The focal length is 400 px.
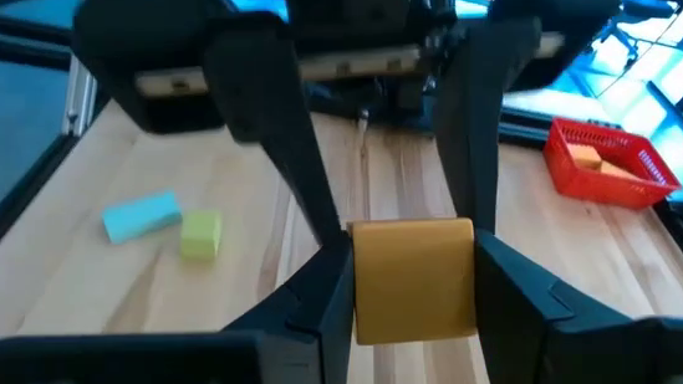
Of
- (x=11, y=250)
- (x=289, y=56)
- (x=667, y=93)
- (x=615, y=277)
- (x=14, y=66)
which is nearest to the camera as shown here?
(x=289, y=56)

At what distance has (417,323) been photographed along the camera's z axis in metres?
0.094

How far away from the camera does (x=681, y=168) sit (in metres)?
2.283

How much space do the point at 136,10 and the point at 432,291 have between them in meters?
0.119

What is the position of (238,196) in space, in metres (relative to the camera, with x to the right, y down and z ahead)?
(-0.106, 0.005, 0.426)

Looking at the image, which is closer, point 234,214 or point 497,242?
point 497,242

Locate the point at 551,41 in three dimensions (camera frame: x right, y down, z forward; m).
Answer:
(0.082, -0.059, 0.149)

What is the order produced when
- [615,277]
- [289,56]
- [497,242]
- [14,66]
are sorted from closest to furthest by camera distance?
[497,242] → [289,56] → [615,277] → [14,66]

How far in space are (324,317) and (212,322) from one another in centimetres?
29.7

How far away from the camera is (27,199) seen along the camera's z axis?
38.1cm

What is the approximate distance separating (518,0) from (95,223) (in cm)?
38.3

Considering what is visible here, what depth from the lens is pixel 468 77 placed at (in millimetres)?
141

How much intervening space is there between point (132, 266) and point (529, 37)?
0.346 metres

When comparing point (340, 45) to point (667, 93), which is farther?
point (667, 93)

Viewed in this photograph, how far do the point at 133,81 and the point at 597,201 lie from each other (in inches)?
22.40

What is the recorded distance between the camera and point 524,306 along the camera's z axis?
6.6 cm

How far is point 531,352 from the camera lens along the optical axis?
2.50 inches

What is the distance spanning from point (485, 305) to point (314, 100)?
1.612ft

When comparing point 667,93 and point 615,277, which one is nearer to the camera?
point 615,277

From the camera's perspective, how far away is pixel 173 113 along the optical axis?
6.08 inches

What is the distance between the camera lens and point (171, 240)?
1.240 ft

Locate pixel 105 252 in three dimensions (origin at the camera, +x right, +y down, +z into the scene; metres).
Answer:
(-0.202, 0.052, 0.359)

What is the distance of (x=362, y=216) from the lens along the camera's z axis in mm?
437
